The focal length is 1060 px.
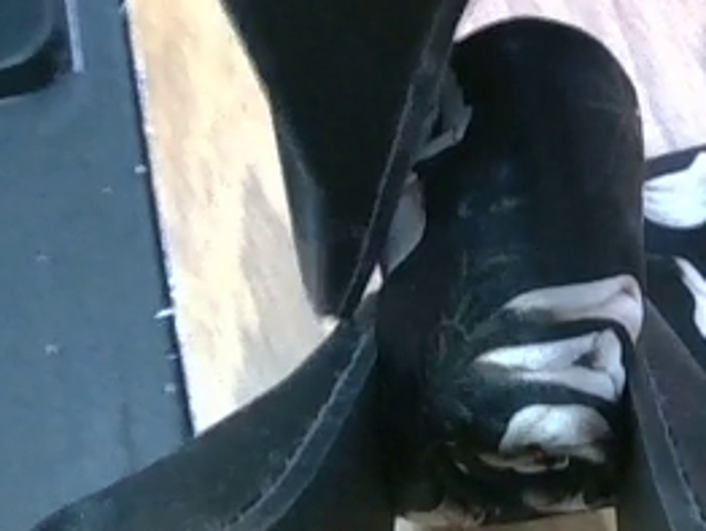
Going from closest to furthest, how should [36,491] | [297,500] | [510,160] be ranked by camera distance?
1. [297,500]
2. [510,160]
3. [36,491]

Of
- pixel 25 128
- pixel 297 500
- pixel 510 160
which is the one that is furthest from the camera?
pixel 25 128

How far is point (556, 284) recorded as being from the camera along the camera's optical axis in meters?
0.106

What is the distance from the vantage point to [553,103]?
113 mm

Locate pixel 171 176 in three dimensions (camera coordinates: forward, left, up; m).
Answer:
(0.201, 0.032, 0.017)

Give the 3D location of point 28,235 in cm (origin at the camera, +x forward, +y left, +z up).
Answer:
(20.0, 5.6, 0.6)

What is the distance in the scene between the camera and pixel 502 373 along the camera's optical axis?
0.104m

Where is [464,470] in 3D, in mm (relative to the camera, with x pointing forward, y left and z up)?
(109, -11, -21)

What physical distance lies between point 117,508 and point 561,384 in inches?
1.68

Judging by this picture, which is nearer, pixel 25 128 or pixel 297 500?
pixel 297 500

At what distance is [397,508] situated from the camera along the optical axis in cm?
12.1

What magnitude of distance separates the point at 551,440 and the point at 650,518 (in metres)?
0.016

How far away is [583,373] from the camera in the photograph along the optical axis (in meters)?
0.103

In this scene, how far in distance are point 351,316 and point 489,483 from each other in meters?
0.033

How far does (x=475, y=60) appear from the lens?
0.116m

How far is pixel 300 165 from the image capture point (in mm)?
99

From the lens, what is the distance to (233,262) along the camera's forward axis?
0.627 feet

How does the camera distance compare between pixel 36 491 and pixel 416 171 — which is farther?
pixel 36 491

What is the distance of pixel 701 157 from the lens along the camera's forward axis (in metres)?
0.177

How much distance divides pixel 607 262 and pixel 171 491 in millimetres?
49

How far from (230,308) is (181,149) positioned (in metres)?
0.034

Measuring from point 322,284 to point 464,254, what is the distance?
0.021 meters

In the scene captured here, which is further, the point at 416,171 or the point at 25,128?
the point at 25,128
